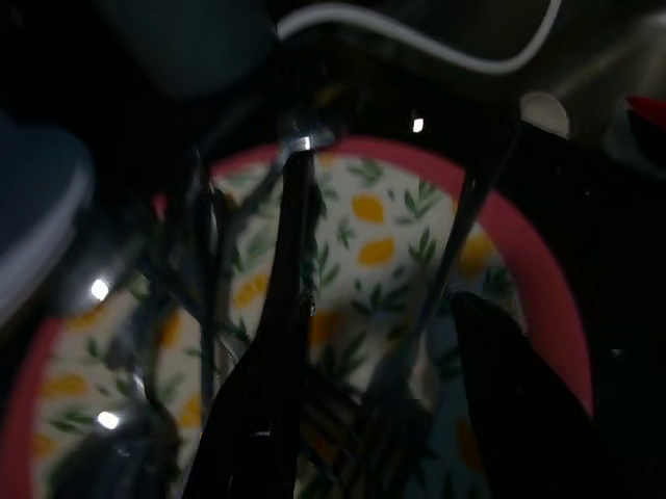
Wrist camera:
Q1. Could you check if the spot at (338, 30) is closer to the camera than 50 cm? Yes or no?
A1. yes

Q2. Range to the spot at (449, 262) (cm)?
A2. about 16 cm

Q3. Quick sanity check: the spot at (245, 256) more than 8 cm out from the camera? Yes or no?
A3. yes

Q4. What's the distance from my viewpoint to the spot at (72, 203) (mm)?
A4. about 237 mm

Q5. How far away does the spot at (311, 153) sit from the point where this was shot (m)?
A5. about 0.21 m

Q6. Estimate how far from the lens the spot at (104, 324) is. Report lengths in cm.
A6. about 18 cm

